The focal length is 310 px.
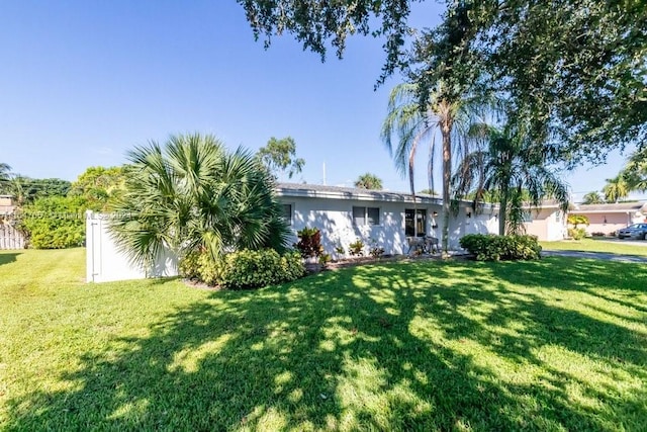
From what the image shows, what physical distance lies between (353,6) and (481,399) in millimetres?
4724

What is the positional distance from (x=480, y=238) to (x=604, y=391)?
10.2 meters

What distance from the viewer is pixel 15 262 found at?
11.3 meters

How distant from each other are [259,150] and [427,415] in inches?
1362

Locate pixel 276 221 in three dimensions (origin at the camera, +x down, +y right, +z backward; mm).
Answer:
(143, -1333, -8664)

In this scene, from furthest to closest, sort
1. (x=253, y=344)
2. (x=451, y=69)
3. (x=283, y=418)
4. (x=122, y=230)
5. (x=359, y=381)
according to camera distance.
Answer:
(x=122, y=230), (x=451, y=69), (x=253, y=344), (x=359, y=381), (x=283, y=418)

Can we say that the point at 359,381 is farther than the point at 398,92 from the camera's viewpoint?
No

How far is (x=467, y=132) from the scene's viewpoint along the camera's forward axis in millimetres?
11578

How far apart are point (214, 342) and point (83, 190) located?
80.9ft

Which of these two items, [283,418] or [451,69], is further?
[451,69]

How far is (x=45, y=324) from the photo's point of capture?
482 centimetres

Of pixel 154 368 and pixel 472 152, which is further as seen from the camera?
pixel 472 152

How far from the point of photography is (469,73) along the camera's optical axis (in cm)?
507

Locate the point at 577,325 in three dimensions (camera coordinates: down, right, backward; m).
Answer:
(1.67, 3.89, -4.67)

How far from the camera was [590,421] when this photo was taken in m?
2.45

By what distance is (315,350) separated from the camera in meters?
3.79

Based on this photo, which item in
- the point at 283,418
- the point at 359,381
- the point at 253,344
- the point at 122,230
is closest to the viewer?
the point at 283,418

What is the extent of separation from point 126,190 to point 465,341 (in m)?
7.99

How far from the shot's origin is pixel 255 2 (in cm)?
440

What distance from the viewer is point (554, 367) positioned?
10.9 feet

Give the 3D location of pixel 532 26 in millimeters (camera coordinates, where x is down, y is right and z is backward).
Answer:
(-2817, 3111, -4555)

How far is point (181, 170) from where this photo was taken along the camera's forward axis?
24.4 ft

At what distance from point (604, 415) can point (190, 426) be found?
11.1 feet
